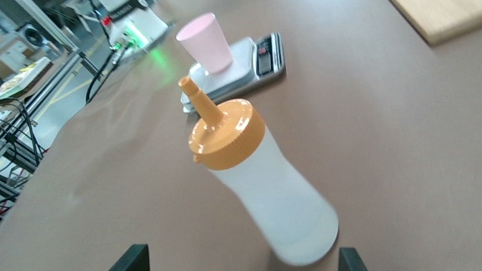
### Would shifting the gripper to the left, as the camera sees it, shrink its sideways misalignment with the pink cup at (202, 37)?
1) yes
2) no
1

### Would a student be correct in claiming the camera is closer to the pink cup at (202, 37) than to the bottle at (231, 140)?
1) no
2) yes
1

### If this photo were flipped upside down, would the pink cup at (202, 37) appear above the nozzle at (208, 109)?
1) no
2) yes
1

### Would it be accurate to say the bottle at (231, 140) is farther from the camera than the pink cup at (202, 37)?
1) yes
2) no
2

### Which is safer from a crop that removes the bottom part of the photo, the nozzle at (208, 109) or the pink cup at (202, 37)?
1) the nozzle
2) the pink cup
2

